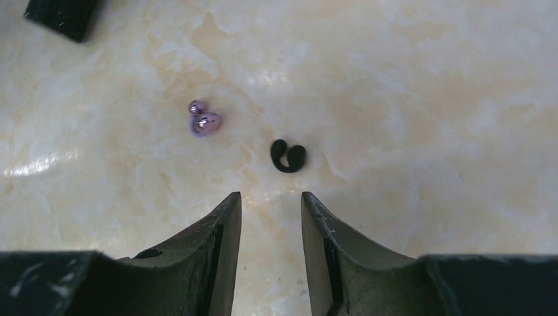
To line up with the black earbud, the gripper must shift right.
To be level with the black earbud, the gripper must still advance 2.3 inches.
